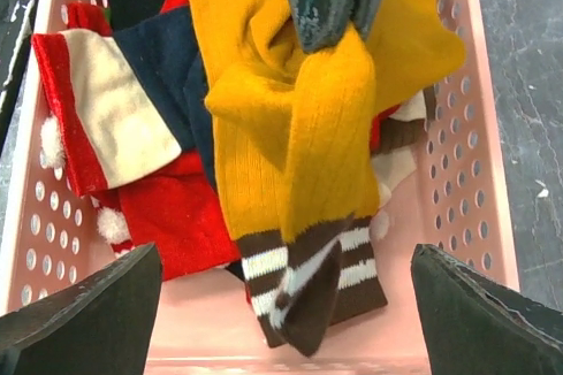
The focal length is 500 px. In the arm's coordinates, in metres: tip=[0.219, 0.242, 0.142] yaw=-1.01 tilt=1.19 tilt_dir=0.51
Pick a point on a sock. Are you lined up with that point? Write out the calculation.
Sock: pixel (296, 128)
Where the gripper would land if it went straight down: (280, 262)
Offset right in the picture ≈ 0.000 m
Offset up in the picture ≈ 0.028 m
Picture right, in the arm's axes = (cos(yaw), sin(yaw)) = (cos(-1.01), sin(-1.01)) = (0.532, -0.847)
Picture up, in the arm's axes = (-sin(yaw), cos(yaw)) = (0.847, 0.532)
Move = offset right · picture right + offset up · picture up = 0.000 · (0.532, -0.847) + 0.028 · (0.847, 0.532) = (0.024, 0.015) m
New position = tip + move = (0.219, 0.242) + (0.024, 0.015) = (0.243, 0.257) m
Length of the move = √(0.024² + 0.015²) = 0.028 m
Lined up (within 0.02 m)? 0.028 ≥ 0.02, so no
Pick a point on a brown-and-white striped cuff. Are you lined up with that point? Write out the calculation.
Brown-and-white striped cuff: pixel (312, 280)
Where the gripper would land if it went straight down: (280, 262)
Offset right in the picture ≈ 0.011 m
Offset up in the picture ≈ -0.006 m
Picture right, in the arm's axes = (cos(yaw), sin(yaw)) = (cos(-1.01), sin(-1.01)) = (0.532, -0.847)
Picture up, in the arm's axes = (-sin(yaw), cos(yaw)) = (0.847, 0.532)
Move = offset right · picture right + offset up · picture up = 0.011 · (0.532, -0.847) + (-0.006) · (0.847, 0.532) = (0.001, -0.013) m
New position = tip + move = (0.219, 0.242) + (0.001, -0.013) = (0.220, 0.229) m
Length of the move = √(0.001² + (-0.013)²) = 0.013 m
Lined up (within 0.02 m)? 0.013 < 0.02, so yes
